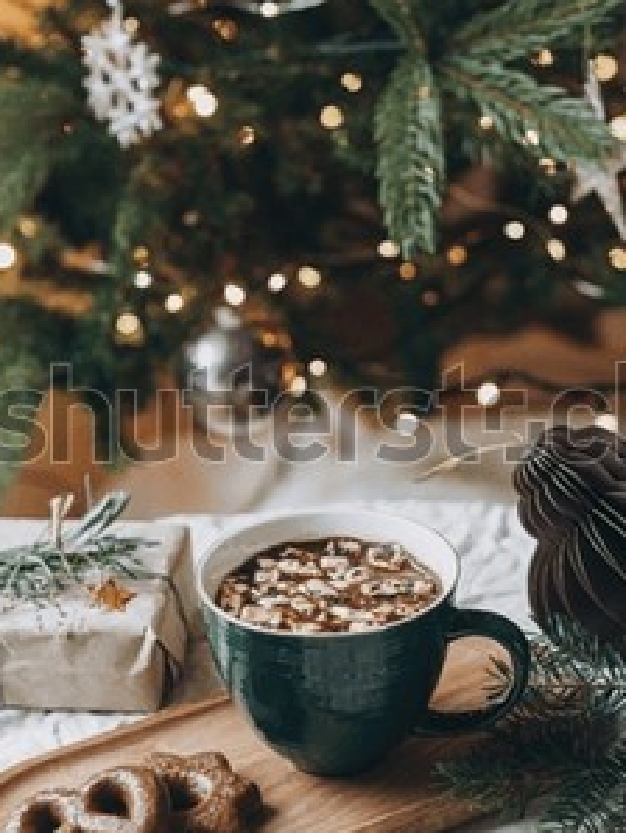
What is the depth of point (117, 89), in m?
1.433
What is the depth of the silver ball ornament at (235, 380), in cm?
169.7
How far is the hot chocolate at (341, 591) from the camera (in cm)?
81.2
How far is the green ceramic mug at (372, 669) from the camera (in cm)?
77.4
